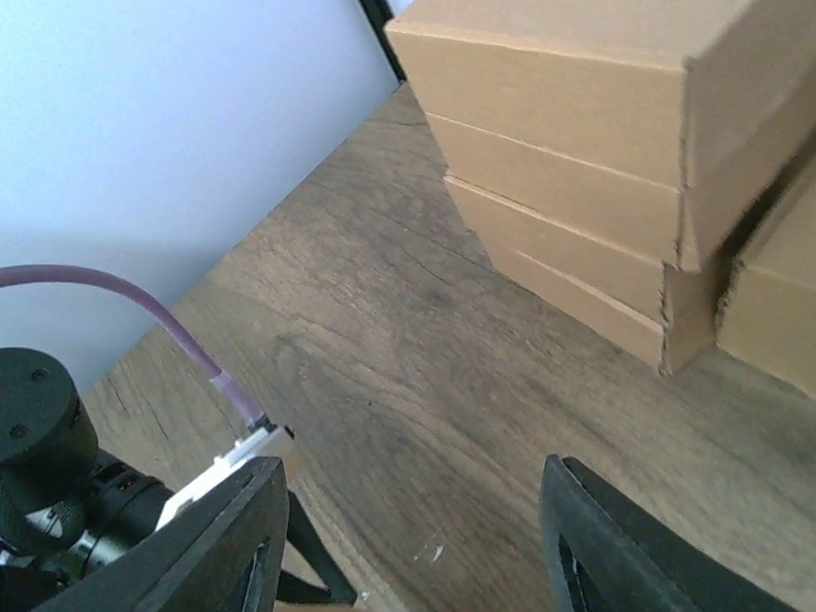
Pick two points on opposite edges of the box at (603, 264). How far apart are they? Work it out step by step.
Actual size ~ 18.8 cm
Edges: (464, 221), (699, 294)
Size in pixels = sqrt((699 - 464)**2 + (294 - 221)**2) = 246 px
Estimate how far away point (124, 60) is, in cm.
58.1
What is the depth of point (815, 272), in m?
0.26
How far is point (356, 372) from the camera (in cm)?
48.4
